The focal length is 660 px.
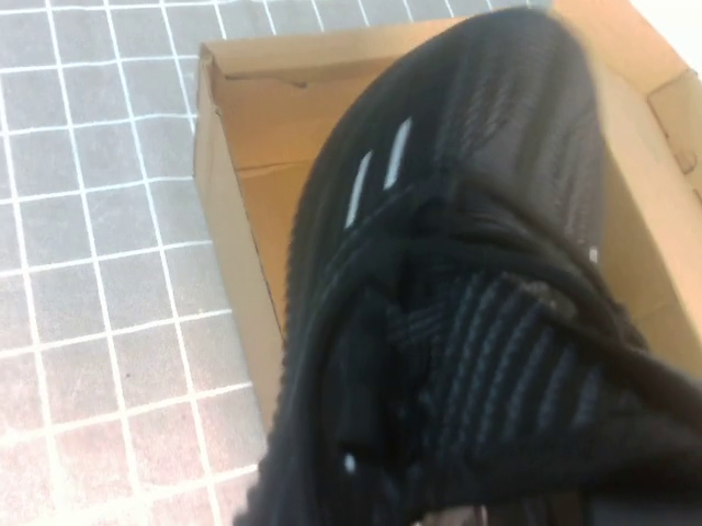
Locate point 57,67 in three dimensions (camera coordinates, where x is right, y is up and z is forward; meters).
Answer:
(-0.193, 0.139, 0.453)

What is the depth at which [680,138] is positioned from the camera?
470mm

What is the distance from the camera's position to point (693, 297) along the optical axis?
35.7 cm

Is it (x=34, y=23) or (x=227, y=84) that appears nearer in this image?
(x=227, y=84)

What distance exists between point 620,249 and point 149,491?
297 millimetres

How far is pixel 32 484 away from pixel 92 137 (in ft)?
0.721

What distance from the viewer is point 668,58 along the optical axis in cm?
48.0

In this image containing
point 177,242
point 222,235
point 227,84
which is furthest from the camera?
point 177,242

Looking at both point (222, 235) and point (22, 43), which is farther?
point (22, 43)

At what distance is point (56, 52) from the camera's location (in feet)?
1.503

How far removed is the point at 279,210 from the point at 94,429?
0.179m

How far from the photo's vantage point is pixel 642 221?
36.4cm

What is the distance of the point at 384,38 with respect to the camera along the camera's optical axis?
37.5 cm

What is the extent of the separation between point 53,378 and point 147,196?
12.9cm

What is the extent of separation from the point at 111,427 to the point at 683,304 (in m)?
0.319

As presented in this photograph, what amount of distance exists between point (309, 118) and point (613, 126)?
182mm

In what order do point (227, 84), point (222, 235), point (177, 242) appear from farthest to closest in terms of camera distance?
point (177, 242), point (222, 235), point (227, 84)

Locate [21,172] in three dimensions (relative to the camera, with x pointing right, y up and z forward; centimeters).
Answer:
(-20.1, 6.2, 41.8)

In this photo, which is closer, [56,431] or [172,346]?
[56,431]

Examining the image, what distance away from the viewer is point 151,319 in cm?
40.3

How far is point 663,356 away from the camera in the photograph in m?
0.366

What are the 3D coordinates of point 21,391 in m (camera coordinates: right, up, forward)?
(-0.178, -0.068, 0.370)

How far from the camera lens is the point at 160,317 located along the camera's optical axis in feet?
1.329
